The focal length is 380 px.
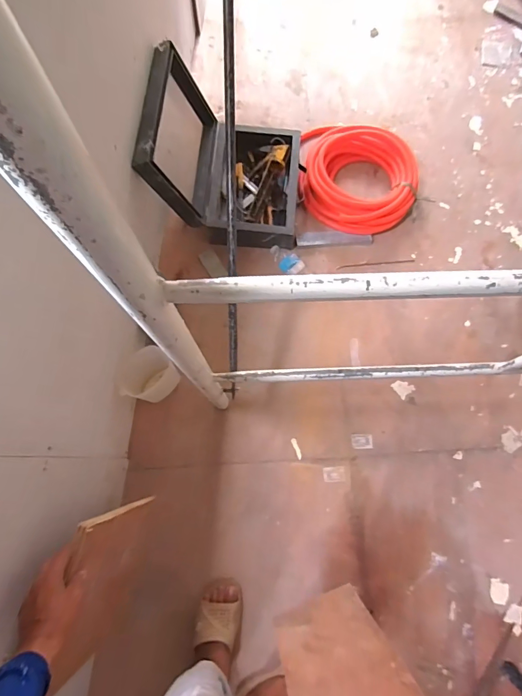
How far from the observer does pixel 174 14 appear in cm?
127.1

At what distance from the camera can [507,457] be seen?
1144 millimetres

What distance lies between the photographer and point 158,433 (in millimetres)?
1127

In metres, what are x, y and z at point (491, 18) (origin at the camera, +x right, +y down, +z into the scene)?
(1.013, -1.447, 1.655)

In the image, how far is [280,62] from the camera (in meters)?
1.608

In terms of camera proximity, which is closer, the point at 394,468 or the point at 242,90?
the point at 394,468

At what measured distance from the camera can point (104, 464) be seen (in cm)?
93.5

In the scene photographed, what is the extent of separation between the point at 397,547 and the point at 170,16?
178.8 cm

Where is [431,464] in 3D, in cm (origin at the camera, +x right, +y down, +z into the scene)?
(51.5, 35.2, 113.8)

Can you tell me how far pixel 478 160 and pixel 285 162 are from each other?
74.5 centimetres

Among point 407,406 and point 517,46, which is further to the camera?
point 517,46

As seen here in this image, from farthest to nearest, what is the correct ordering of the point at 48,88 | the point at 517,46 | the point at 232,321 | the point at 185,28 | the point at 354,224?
1. the point at 517,46
2. the point at 185,28
3. the point at 354,224
4. the point at 232,321
5. the point at 48,88

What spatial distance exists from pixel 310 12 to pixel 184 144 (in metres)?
1.065

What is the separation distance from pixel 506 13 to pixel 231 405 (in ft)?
6.891

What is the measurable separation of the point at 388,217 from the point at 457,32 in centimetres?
106.5

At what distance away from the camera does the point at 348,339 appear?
1.215 metres

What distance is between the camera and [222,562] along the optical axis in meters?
1.042

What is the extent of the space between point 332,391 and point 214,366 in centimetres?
37.3

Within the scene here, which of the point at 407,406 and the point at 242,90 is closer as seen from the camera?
the point at 407,406

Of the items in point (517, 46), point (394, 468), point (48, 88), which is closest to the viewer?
point (48, 88)

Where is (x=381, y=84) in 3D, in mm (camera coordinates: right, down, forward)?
(494, -1075, 1540)

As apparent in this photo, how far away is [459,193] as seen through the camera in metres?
1.377

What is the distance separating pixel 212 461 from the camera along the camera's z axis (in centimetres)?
111.2
